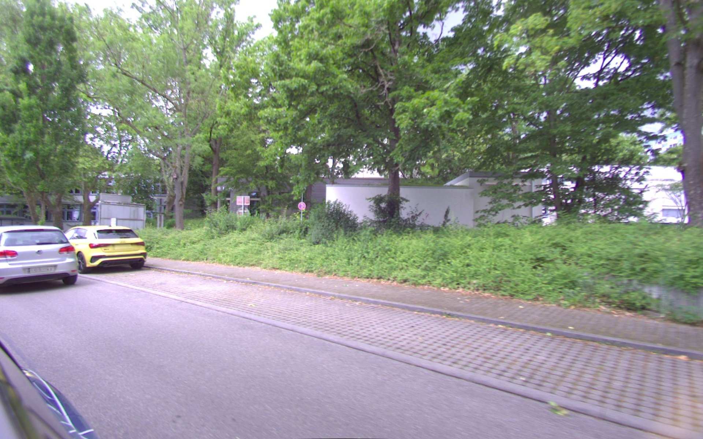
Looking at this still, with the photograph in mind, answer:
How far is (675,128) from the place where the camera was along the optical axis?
41.3ft

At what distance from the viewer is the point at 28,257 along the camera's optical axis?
756 centimetres

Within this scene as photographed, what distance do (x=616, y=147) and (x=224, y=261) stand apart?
1220 centimetres

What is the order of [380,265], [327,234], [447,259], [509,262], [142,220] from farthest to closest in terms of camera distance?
[142,220] > [327,234] > [380,265] > [447,259] > [509,262]

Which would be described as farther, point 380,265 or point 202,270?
point 202,270

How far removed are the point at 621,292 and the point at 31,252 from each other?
11.0m

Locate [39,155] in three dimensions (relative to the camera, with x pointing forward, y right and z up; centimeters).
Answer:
(1480, -1243, 246)

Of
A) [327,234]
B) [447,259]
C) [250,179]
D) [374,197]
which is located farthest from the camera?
[250,179]

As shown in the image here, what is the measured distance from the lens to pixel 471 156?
95.6 ft

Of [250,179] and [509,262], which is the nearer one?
[509,262]

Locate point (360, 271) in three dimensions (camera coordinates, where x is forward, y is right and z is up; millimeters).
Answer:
(9278, 379, -1324)

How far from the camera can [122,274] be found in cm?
1052

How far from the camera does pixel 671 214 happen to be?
334 inches

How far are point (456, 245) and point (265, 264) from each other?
19.7 ft

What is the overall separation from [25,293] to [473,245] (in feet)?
32.9

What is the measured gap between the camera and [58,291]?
8.08 m

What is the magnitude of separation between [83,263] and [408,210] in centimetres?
1169

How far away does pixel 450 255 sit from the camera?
8.54 metres

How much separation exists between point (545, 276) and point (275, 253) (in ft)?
26.2

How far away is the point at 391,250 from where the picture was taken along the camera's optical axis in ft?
31.4

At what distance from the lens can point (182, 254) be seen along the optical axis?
1458 cm

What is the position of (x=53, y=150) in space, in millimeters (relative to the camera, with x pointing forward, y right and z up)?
(15370, -12307, 2787)

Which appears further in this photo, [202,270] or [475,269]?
[202,270]
